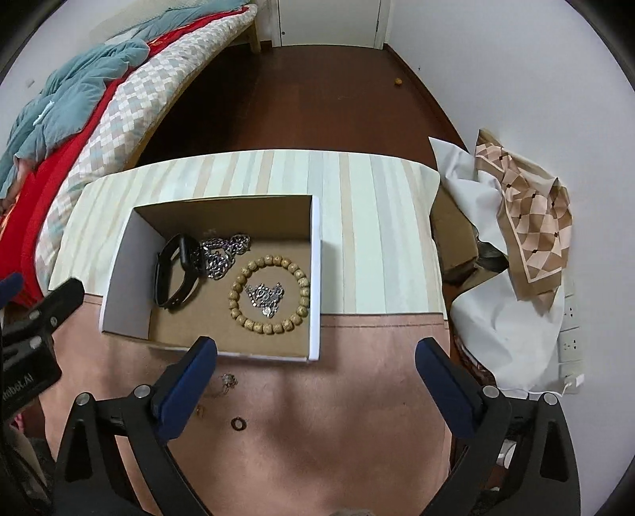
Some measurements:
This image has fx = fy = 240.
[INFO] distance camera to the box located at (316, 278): 6.2 inches.
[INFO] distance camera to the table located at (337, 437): 7.2 inches.
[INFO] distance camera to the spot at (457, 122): 33.3 inches.
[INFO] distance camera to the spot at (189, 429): 7.0 inches.
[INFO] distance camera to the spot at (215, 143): 36.3 inches.
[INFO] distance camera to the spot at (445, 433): 7.1 inches.
